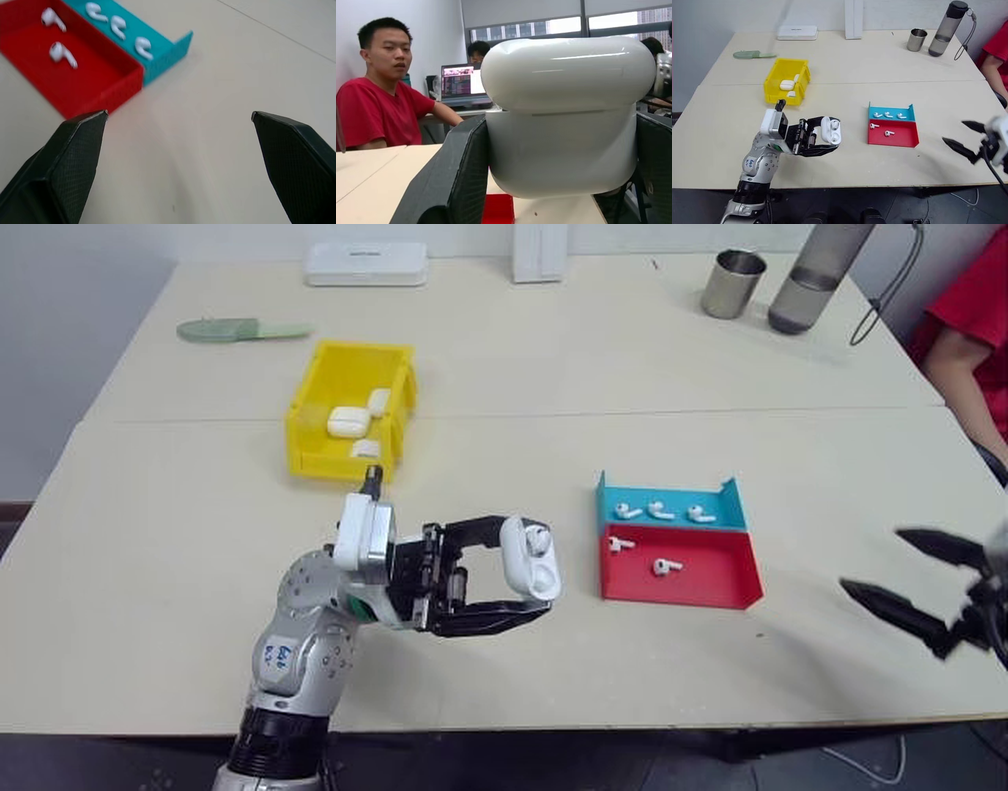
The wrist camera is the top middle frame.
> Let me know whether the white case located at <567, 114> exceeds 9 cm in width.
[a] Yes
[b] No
[b]
